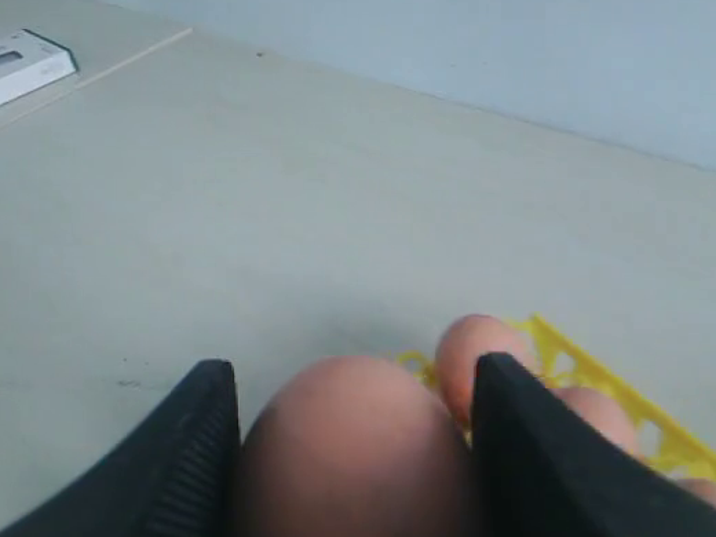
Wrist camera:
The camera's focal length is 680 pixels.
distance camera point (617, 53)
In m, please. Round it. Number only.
0.46
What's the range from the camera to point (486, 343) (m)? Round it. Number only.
0.29
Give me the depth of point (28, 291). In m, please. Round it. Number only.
0.45
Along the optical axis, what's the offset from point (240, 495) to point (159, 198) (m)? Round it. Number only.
0.41
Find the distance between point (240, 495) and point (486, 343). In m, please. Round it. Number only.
0.19
